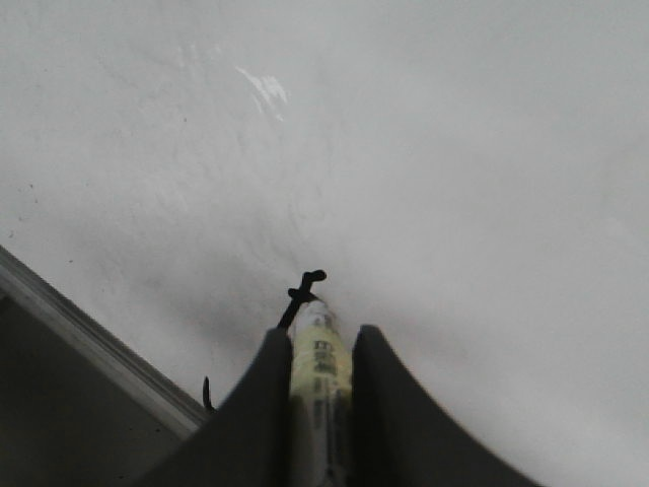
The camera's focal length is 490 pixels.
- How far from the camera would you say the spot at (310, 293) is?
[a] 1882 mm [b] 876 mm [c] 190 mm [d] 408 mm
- c
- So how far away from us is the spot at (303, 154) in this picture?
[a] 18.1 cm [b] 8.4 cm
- a
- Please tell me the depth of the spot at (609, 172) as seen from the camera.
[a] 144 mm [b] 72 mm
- a
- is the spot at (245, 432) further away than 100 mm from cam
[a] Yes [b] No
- b
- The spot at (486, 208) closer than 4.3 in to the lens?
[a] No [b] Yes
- a
